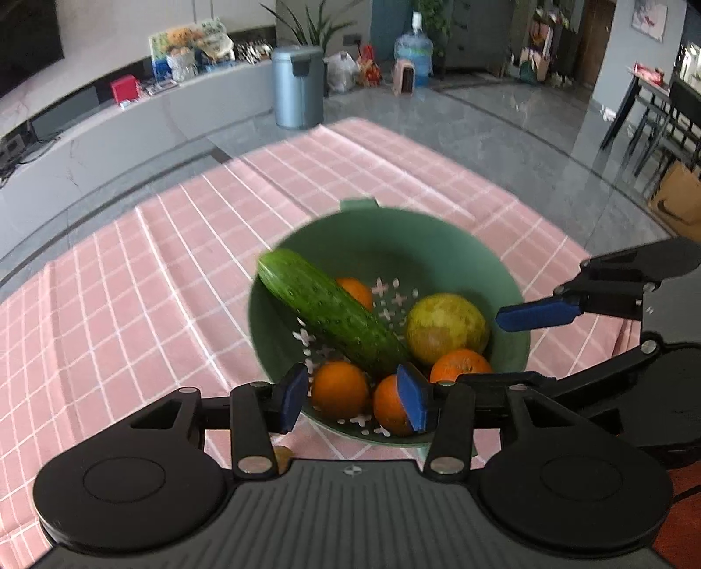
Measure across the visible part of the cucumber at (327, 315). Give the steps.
Real size ~ 3.8 cm
Endpoints: (313, 333), (347, 291)
Size in pixels = sqrt((347 - 313)**2 + (333 - 291)**2) = 54 px
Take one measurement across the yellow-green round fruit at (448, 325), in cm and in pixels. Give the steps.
Real size ~ 6.4 cm
Endpoints: (405, 336), (484, 316)
Size in pixels = sqrt((484 - 405)**2 + (336 - 316)**2) = 81 px
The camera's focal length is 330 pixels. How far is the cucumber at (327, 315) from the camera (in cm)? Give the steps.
Distance from the camera = focal length * real size / size in pixels = 330 * 3.8 / 54 = 23.2 cm
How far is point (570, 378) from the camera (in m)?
0.110
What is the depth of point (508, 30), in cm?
222.5
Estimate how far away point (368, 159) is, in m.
0.482
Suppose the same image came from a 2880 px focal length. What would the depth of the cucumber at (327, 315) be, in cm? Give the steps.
Distance from the camera = focal length * real size / size in pixels = 2880 * 3.8 / 54 = 202.7 cm
